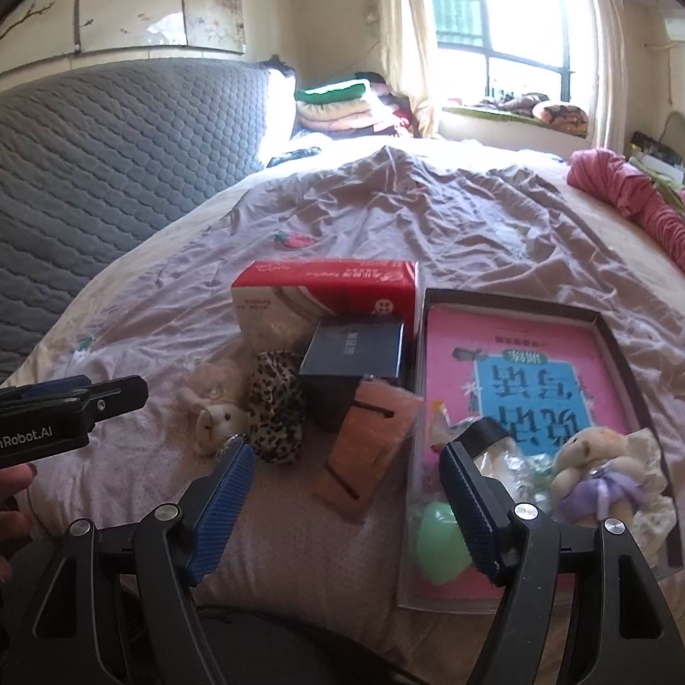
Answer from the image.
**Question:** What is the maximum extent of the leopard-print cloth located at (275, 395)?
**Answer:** 3 in

